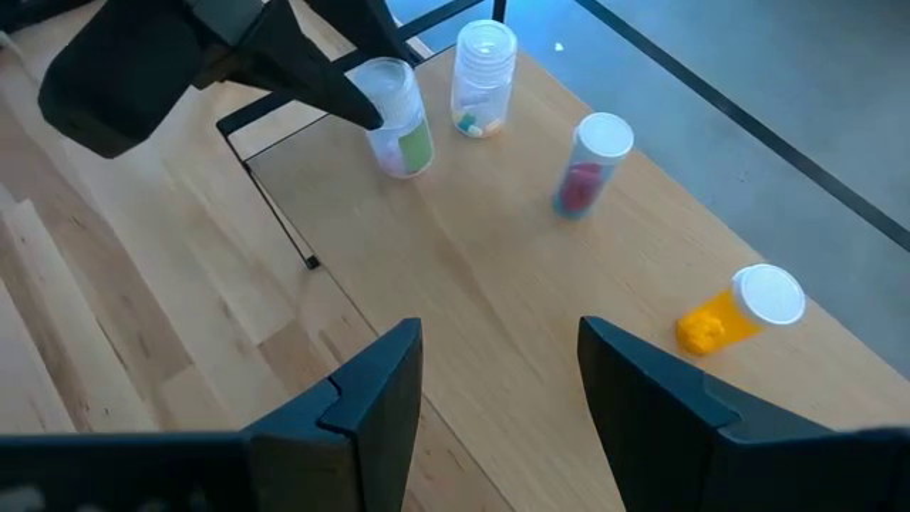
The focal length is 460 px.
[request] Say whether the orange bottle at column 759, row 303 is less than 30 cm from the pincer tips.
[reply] yes
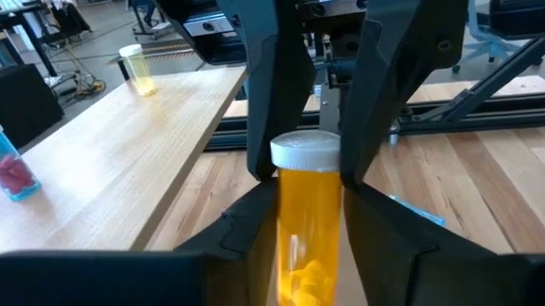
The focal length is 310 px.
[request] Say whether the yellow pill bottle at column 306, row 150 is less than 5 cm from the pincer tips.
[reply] yes
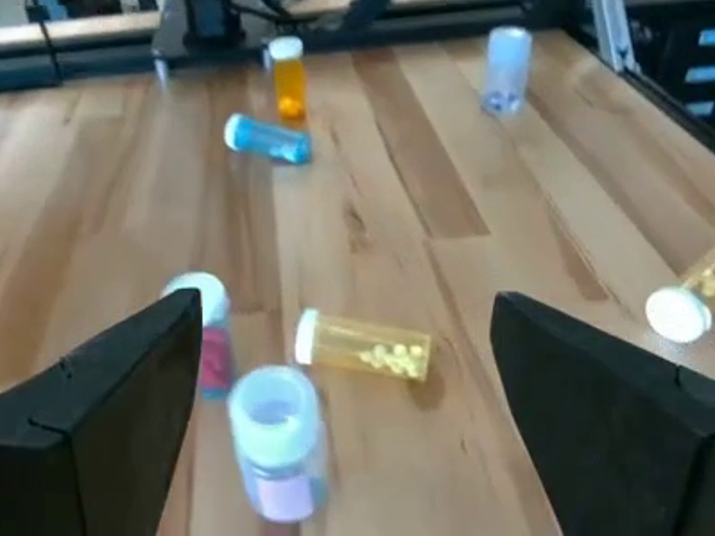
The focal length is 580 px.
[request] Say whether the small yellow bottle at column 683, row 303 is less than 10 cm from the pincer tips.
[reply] no
